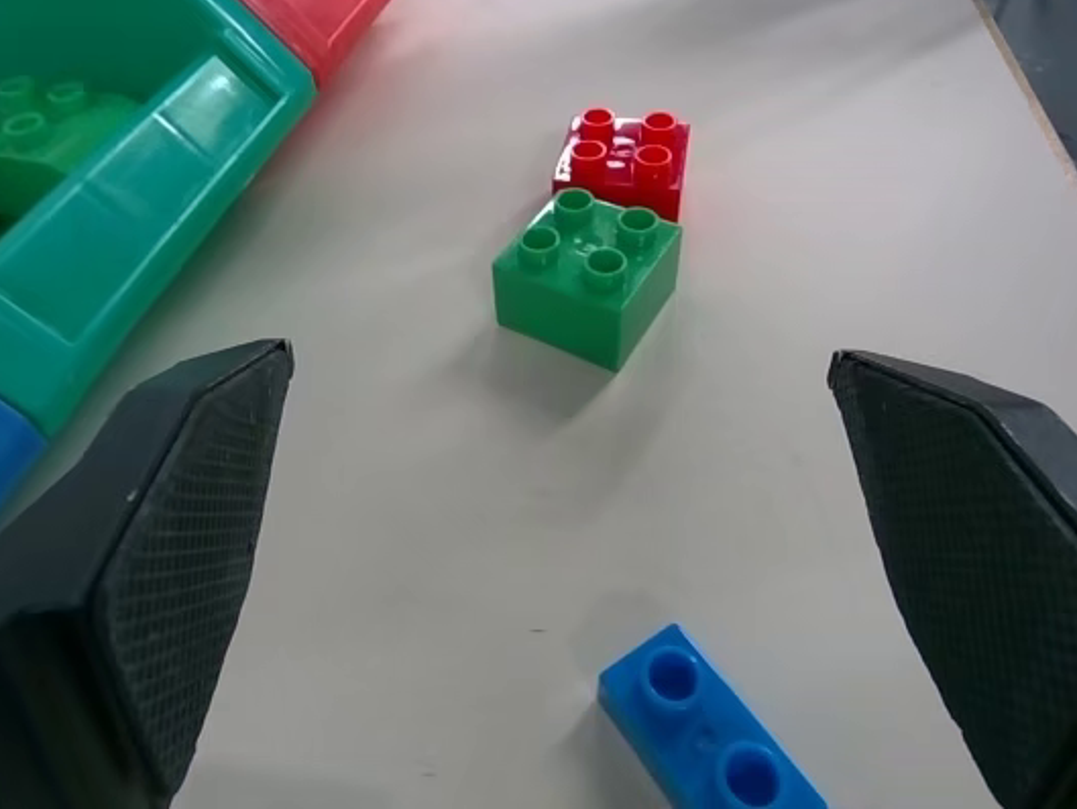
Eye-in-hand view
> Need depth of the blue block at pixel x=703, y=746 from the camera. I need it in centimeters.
around 11.2 cm
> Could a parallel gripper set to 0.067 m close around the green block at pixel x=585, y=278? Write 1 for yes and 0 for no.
1
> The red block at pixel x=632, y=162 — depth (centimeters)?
around 20.3 cm
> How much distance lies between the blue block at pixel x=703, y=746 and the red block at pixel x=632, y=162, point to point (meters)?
around 0.136 m
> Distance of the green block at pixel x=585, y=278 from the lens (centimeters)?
around 17.2 cm
